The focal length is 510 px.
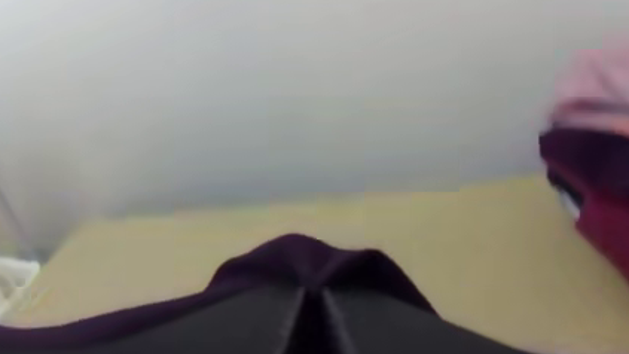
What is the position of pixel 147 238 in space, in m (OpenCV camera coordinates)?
(-0.282, 0.106, 0.832)

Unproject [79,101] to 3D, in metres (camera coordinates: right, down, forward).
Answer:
(-0.434, -0.135, 0.866)

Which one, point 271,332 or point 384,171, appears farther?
point 384,171

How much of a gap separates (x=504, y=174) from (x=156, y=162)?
22.97 inches

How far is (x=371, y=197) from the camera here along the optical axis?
2.232ft

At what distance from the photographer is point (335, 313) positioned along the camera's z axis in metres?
0.07

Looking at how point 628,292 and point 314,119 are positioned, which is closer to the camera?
point 628,292

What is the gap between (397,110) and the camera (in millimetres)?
662

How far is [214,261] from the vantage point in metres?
0.69

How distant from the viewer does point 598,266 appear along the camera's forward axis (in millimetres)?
417

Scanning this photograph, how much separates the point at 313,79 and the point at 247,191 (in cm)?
24.6

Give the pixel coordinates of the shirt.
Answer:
[296,259]

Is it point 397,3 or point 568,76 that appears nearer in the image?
point 568,76

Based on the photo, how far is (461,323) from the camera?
1.441 ft

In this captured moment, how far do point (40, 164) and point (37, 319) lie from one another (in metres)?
0.42

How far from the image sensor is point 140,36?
735 mm

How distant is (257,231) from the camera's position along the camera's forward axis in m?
0.72

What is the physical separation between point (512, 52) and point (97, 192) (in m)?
0.84
